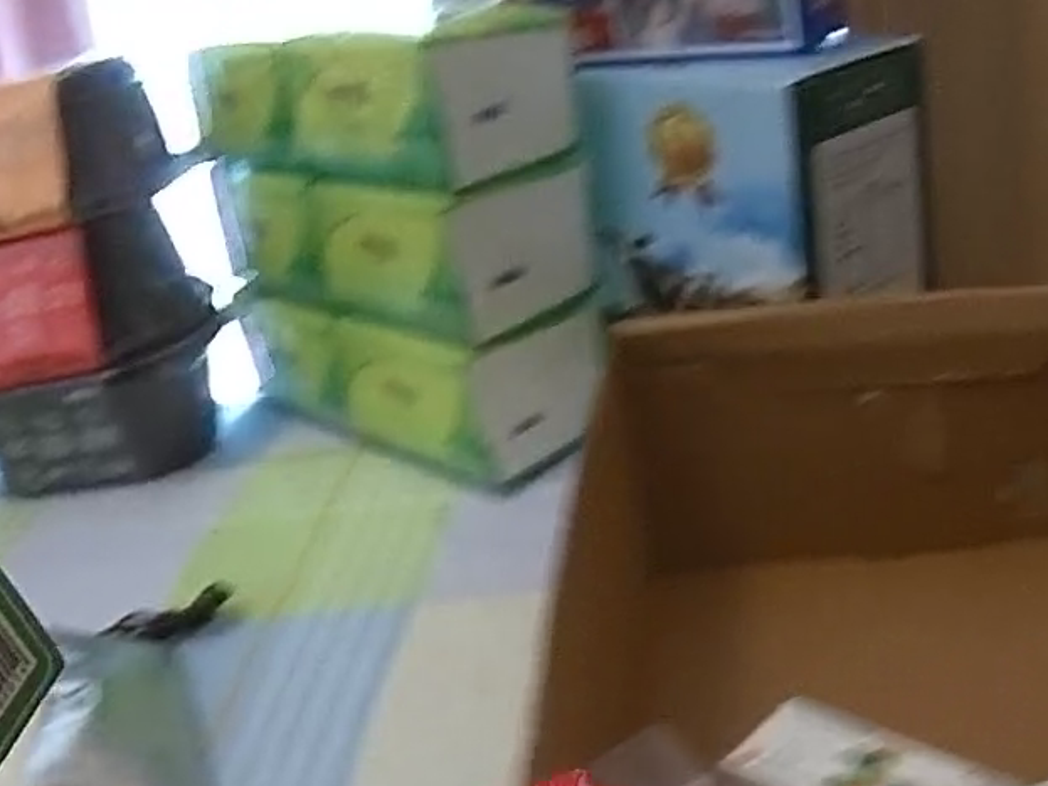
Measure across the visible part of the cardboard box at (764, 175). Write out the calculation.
True span ≈ 18.5 cm
Edges: (595, 190), (923, 162)
Span in pixels = sqrt((923 - 595)^2 + (190 - 162)^2) = 329 px
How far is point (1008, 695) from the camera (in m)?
0.506
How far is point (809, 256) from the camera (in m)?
0.630
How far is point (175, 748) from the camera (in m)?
0.499
